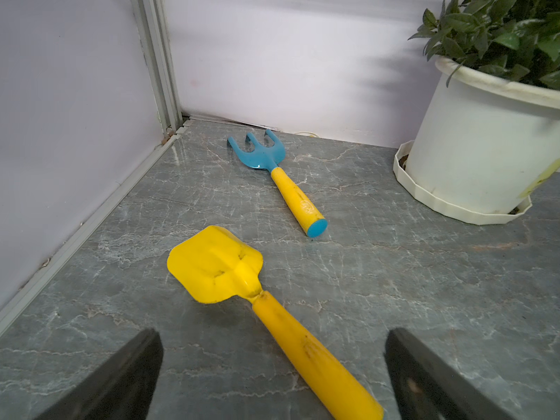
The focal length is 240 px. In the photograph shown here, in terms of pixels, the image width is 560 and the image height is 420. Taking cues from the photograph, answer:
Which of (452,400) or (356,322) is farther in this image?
(356,322)

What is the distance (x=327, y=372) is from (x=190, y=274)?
12.3 cm

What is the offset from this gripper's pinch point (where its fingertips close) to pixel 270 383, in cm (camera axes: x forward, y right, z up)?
(7.1, -0.3, -6.4)

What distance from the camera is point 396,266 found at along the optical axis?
0.245m

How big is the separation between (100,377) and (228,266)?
0.130 meters

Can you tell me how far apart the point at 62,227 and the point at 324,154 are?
0.364 m

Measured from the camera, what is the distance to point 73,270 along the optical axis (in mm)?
208

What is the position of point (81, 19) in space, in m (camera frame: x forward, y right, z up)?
(0.263, -0.234, 0.210)

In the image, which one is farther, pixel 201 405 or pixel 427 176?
pixel 427 176

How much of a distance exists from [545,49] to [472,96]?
49 millimetres

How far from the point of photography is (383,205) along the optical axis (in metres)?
0.308

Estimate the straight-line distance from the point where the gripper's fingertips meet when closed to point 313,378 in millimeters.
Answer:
82

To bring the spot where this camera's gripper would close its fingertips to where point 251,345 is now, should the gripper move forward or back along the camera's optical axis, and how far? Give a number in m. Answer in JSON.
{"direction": "forward", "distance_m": 0.086}

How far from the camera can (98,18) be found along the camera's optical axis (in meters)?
0.283

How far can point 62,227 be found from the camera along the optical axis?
27.2cm

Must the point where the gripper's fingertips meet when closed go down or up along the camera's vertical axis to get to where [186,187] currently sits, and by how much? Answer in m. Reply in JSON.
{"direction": "up", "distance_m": 0.076}

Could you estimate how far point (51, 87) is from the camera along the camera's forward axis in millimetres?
241

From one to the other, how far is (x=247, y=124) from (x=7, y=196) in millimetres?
336

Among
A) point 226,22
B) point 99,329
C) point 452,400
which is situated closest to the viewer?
point 452,400

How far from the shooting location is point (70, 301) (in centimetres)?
19.0

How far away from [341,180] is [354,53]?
0.187 metres

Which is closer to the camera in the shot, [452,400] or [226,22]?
[452,400]

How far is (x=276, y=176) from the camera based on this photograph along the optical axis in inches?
11.81

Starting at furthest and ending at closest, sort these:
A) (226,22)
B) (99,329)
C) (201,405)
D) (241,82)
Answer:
1. (241,82)
2. (226,22)
3. (99,329)
4. (201,405)

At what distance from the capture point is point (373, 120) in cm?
41.3

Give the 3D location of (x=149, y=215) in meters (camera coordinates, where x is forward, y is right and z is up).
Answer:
(0.260, -0.148, -0.006)

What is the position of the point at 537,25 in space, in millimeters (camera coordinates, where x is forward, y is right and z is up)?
(198, 208, 141)
